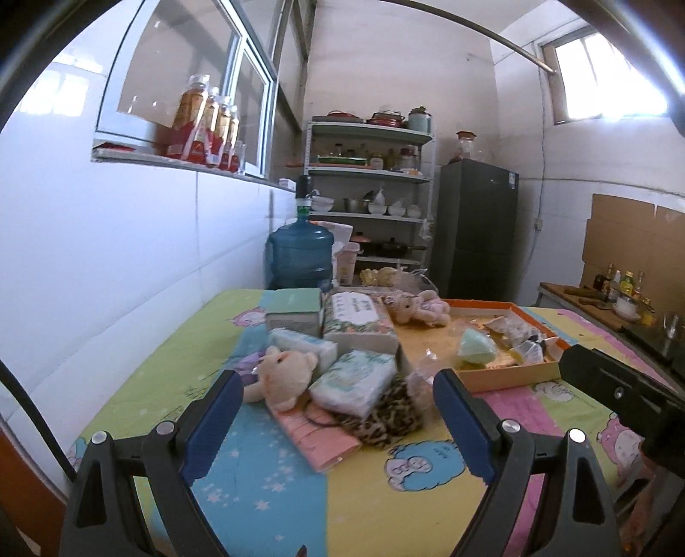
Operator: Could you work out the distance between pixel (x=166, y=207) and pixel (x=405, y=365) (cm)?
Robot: 40.0
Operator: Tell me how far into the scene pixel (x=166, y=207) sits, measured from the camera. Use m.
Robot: 0.320
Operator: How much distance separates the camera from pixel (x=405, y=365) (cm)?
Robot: 27.9
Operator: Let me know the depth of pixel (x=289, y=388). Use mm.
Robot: 216
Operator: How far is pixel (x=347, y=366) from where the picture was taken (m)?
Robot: 0.243
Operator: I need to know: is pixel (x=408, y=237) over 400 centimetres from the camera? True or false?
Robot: false
